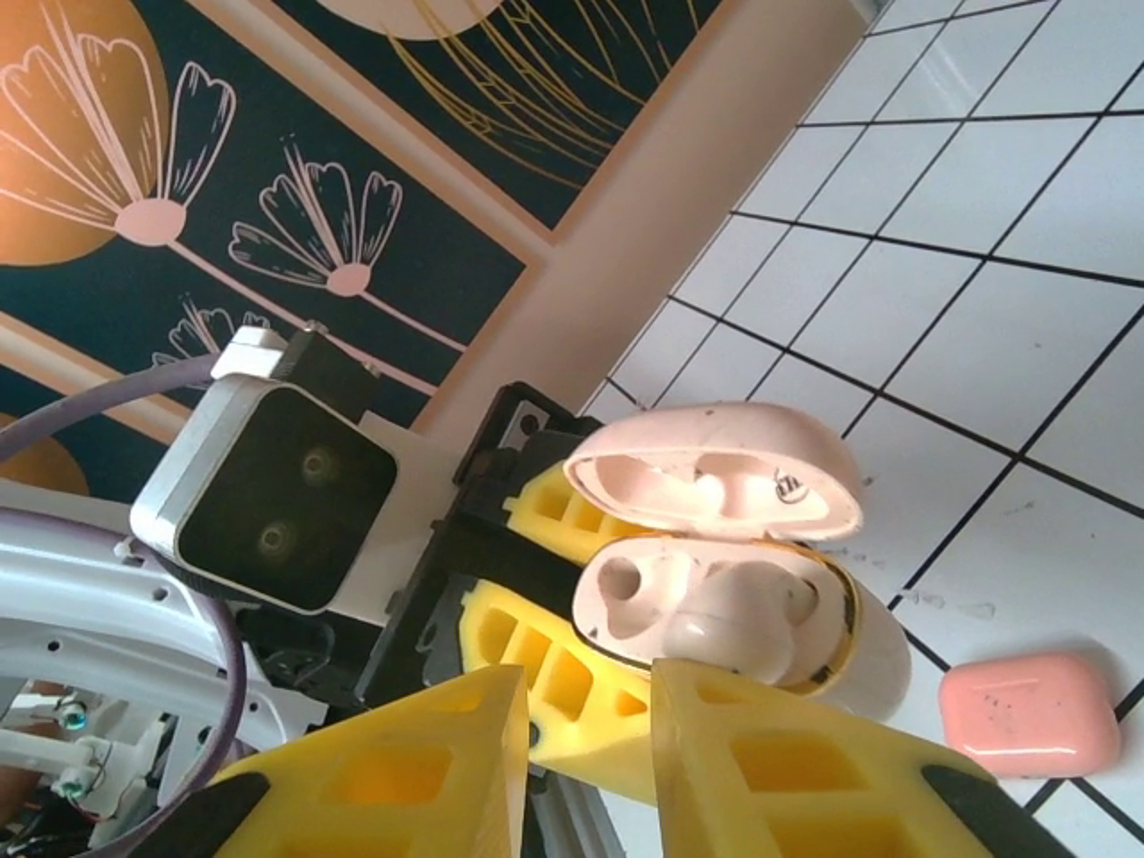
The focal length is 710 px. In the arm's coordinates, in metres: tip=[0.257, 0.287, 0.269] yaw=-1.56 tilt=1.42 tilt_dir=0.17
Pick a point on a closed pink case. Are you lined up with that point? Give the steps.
Closed pink case: at (1032, 710)
Going straight down, the gripper lands: below the image
Error right in the image ~ 0.001 m
Error up in the image ~ 0.089 m
Image right, in the arm's axes = (cos(yaw), sin(yaw)) = (cos(-1.56), sin(-1.56)) = (0.011, -1.000)
Image up, in the arm's axes = (-sin(yaw), cos(yaw)) = (1.000, 0.011)
Move = error right * image right + error up * image up = 0.001 * (0.011, -1.000) + 0.089 * (1.000, 0.011) = (0.089, 0.000) m
Goal = tip + move = (0.257, 0.287) + (0.089, 0.000) = (0.346, 0.287) m
Length of the move = sqrt(0.089**2 + 0.000**2) = 0.089 m
Lined up (within 0.02 m)? 0.089 >= 0.02, so no
